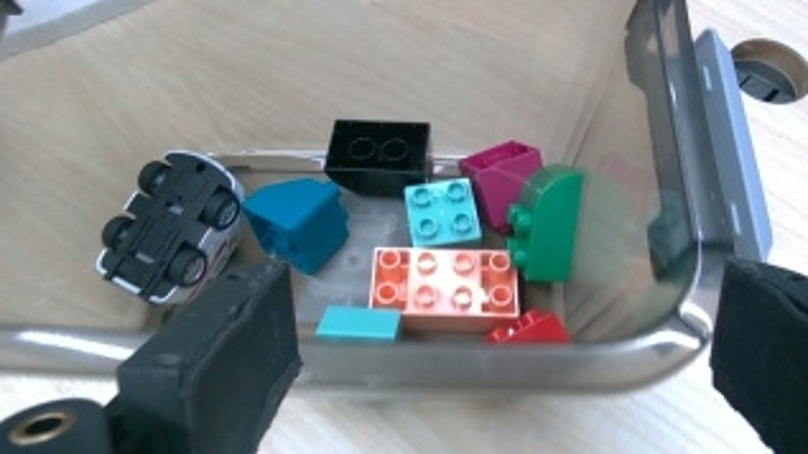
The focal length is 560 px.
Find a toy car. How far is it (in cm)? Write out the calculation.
Position in the image: (166, 220)
Edge pixels: (133, 294), (218, 164)
Size in pixels = √((218 - 133)² + (294 - 164)²) = 155 px
Actual size ≈ 6.5 cm
Distance from the camera = focal length × actual size / size in pixels = 560 × 6.5 / 155 = 23.5 cm
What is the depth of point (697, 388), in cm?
24.6
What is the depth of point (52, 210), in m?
0.29
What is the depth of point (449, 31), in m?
0.34
